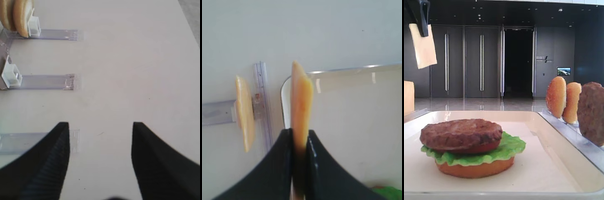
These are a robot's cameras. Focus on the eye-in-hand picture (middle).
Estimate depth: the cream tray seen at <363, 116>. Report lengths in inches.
Around 13.4 inches.
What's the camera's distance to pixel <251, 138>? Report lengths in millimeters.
Around 256 millimeters.
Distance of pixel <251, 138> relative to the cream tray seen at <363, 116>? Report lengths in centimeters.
Around 18.5 centimeters.
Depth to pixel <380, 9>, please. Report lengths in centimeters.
Around 32.7 centimeters.
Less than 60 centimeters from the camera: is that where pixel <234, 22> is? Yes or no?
Yes.
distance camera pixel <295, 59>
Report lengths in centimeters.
Around 31.7 centimeters.
